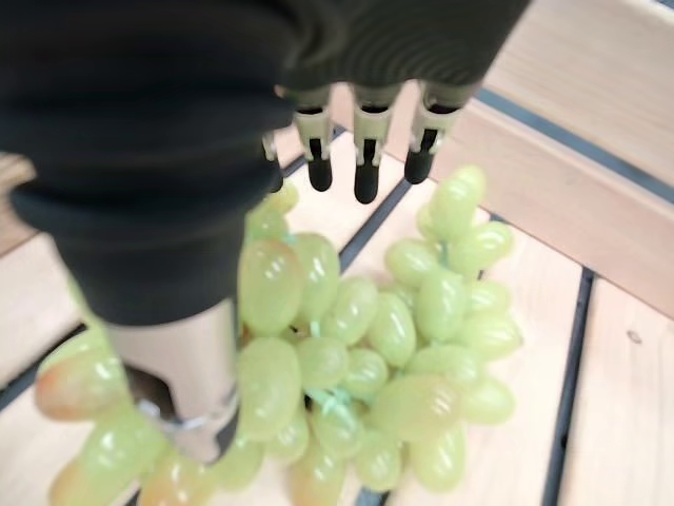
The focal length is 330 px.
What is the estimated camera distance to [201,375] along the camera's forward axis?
0.07 metres

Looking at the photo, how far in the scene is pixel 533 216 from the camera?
0.24m

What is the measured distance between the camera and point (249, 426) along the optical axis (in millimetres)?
103

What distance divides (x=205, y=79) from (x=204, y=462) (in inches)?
3.36

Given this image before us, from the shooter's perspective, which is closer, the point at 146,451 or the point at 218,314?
the point at 218,314

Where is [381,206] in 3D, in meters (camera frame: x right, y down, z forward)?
(0.044, -0.046, 0.244)

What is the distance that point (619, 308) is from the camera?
0.23 metres

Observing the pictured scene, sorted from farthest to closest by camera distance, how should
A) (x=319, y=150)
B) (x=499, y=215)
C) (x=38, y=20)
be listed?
(x=499, y=215) → (x=319, y=150) → (x=38, y=20)

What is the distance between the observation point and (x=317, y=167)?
0.510 feet

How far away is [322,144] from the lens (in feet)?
0.47

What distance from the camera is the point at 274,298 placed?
0.11 meters

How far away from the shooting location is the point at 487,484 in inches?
6.13

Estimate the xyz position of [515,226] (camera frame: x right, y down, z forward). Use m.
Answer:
(0.148, -0.033, 0.255)

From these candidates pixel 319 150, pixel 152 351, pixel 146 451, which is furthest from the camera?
pixel 319 150

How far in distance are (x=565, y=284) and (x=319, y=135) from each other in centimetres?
20.6

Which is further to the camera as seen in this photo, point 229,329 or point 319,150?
point 319,150

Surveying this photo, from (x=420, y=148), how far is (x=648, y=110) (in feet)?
0.47

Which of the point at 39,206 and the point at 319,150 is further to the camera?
the point at 319,150

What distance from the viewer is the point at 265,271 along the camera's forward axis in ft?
0.37

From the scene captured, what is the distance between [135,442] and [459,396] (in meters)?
0.12

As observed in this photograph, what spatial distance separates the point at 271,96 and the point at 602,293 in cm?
27.7

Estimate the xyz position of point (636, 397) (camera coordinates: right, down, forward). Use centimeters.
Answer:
(18.3, 7.5, 19.1)

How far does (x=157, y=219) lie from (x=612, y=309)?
0.29 m
